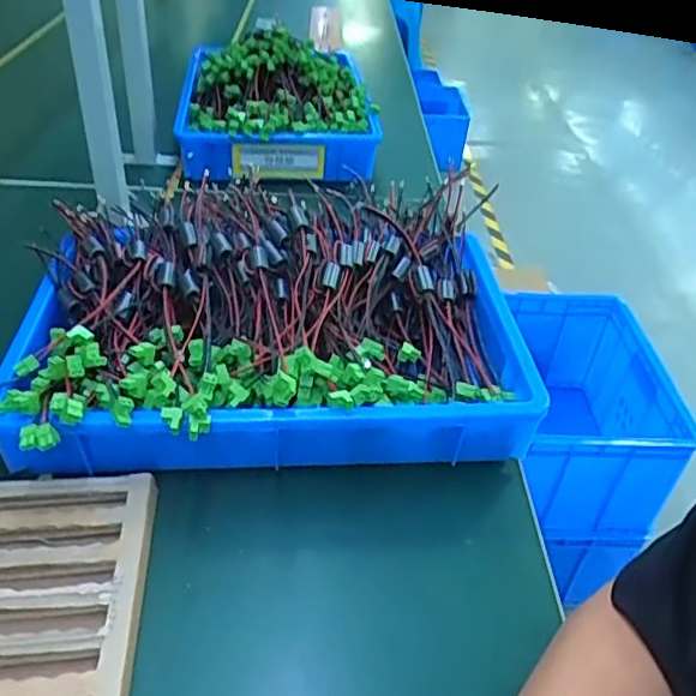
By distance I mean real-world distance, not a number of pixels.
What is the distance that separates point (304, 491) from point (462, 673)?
17.8 centimetres

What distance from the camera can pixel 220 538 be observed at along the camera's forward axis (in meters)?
0.513

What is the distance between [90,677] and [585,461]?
0.786 meters

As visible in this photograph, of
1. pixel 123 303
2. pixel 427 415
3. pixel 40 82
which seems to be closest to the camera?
pixel 427 415

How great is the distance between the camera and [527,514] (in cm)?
55.6

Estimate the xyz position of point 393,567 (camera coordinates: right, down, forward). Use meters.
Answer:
(0.033, 0.162, 0.512)

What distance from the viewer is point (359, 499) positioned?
1.815 feet

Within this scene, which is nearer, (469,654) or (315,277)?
(469,654)

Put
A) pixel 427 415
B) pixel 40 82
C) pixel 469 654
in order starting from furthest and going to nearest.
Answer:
1. pixel 40 82
2. pixel 427 415
3. pixel 469 654

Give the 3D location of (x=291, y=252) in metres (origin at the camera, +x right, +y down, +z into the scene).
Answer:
(-0.051, -0.086, 0.622)

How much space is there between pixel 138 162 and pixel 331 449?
558 millimetres

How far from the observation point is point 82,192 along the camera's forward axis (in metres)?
0.856

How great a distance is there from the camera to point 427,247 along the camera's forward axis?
69.0cm

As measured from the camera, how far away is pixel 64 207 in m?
0.672

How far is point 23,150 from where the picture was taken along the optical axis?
1.054m

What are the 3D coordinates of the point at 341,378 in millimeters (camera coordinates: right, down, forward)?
(-5, 24, 550)

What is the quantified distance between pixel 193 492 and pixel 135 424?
3.21 inches

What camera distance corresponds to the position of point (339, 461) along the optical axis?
56.6 cm

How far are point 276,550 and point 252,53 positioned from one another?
644mm

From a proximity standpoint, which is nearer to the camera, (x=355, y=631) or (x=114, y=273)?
(x=355, y=631)

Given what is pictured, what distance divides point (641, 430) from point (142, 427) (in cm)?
83.2

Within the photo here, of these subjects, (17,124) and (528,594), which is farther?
(17,124)

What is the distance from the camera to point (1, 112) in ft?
3.491
